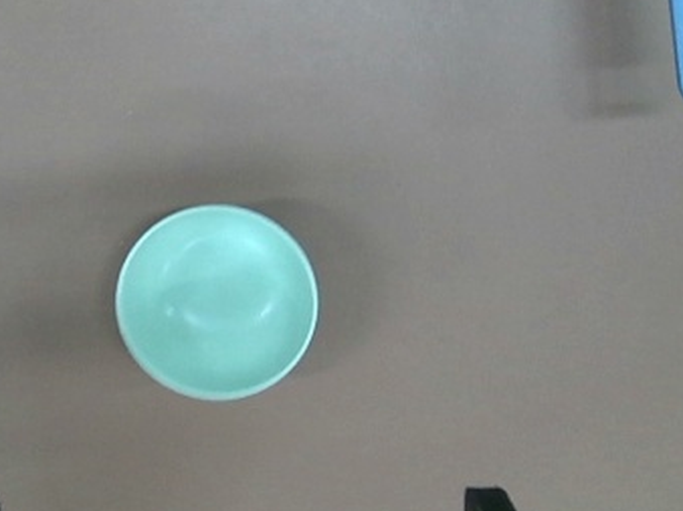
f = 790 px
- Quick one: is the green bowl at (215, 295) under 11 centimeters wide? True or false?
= false
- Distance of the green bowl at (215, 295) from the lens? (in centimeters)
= 56.6
